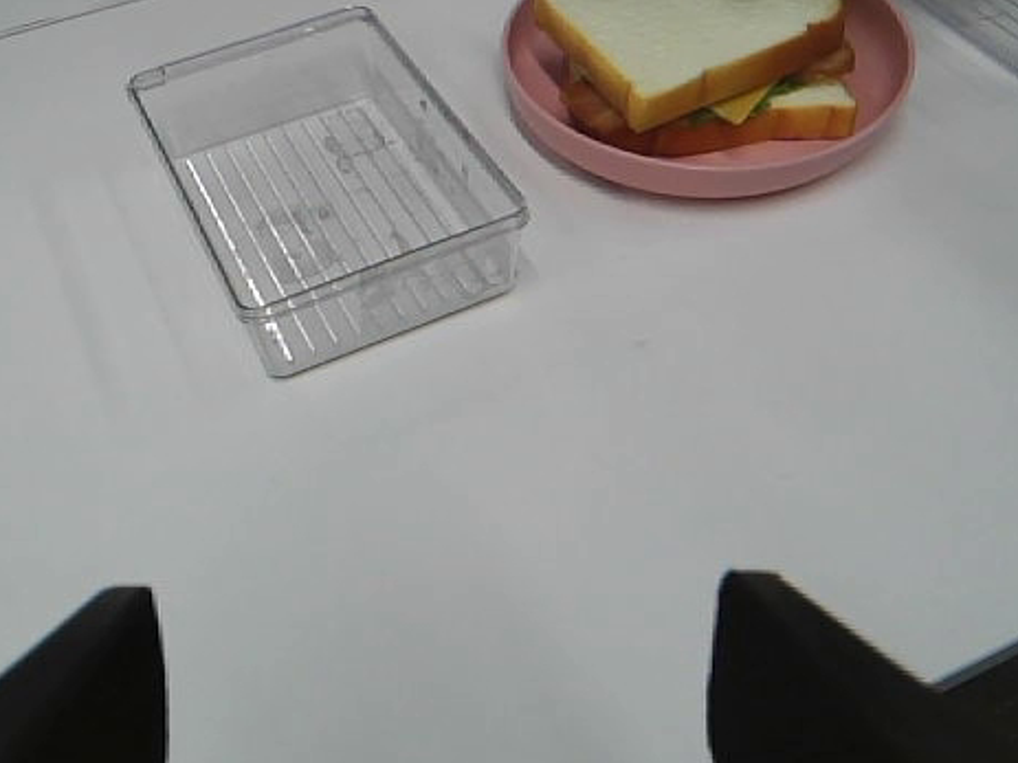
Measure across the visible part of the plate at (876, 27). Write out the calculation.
Physical size ≈ 20.4 cm
Edge pixels: (506, 67), (913, 67)
Apparent size = 913 − 506 = 407 px
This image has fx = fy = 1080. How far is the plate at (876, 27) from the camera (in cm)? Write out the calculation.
Distance from the camera = focal length × physical size ÷ apparent size = 1080 × 20.4 ÷ 407 = 54.1 cm
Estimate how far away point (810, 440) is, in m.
0.437
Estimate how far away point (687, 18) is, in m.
0.537
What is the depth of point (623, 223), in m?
0.527
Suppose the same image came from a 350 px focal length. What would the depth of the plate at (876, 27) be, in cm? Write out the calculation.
Distance from the camera = focal length × physical size ÷ apparent size = 350 × 20.4 ÷ 407 = 17.5 cm
